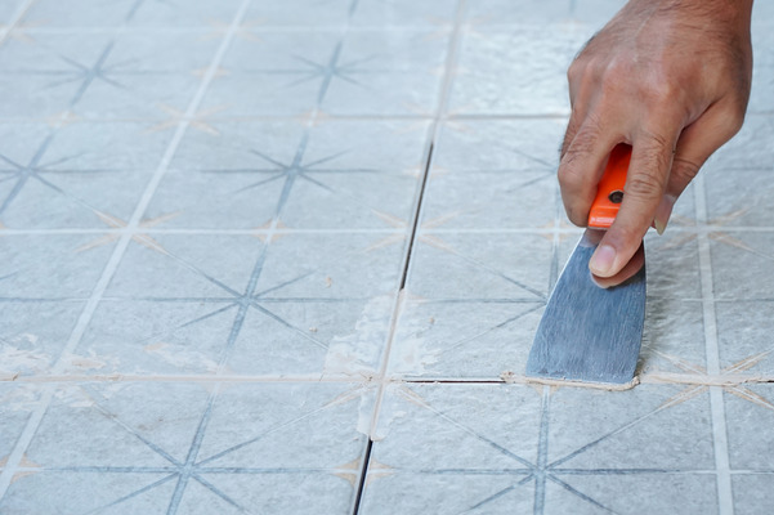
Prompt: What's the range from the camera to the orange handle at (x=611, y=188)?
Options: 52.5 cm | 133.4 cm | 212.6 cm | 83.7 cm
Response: 83.7 cm

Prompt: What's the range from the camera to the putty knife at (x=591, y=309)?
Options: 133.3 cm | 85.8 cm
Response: 85.8 cm

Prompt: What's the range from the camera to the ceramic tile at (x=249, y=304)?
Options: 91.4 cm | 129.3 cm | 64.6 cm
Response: 91.4 cm

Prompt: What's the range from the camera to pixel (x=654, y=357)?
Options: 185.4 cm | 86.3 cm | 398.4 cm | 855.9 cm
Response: 86.3 cm

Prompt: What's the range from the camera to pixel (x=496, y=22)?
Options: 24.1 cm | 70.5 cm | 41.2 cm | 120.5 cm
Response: 120.5 cm

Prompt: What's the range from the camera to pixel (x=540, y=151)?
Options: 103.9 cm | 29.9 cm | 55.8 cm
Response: 103.9 cm

